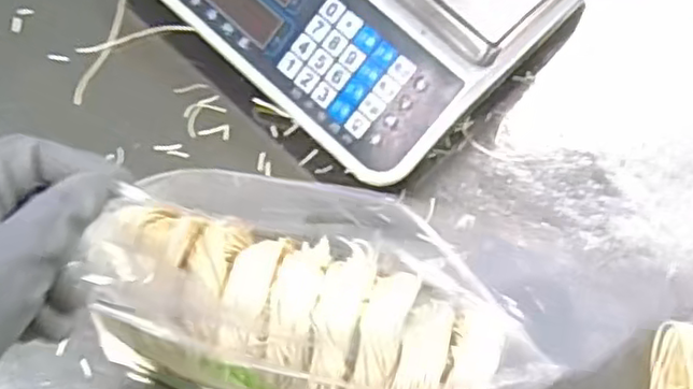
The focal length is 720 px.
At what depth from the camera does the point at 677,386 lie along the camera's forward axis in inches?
20.10

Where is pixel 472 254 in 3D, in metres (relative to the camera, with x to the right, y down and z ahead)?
(0.097, 0.046, 0.554)

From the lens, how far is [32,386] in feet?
1.600

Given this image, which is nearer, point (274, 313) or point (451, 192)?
point (274, 313)

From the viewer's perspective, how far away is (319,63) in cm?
53.4

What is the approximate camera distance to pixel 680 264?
0.564 metres

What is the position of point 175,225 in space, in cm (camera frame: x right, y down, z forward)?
(-9.4, 1.7, 40.0)

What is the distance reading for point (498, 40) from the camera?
488 mm

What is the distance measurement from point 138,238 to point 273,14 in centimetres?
22.7

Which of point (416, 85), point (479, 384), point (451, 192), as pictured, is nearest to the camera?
point (479, 384)

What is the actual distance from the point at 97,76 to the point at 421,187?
271 mm

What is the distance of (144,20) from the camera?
0.608 m

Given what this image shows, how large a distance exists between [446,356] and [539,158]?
0.258 m

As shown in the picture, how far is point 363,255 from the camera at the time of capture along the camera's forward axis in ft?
1.347

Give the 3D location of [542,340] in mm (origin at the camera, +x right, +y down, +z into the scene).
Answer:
(148, 110, 537)

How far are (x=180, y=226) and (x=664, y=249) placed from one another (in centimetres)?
38.2

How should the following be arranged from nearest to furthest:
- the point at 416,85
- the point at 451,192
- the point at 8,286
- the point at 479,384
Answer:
1. the point at 8,286
2. the point at 479,384
3. the point at 416,85
4. the point at 451,192

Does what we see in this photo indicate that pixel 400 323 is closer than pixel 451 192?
Yes

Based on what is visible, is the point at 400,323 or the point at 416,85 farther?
the point at 416,85

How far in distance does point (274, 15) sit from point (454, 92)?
0.146m

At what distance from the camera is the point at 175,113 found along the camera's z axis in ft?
1.879

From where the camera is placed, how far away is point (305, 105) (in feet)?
1.773

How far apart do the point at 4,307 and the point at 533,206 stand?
42.1 centimetres
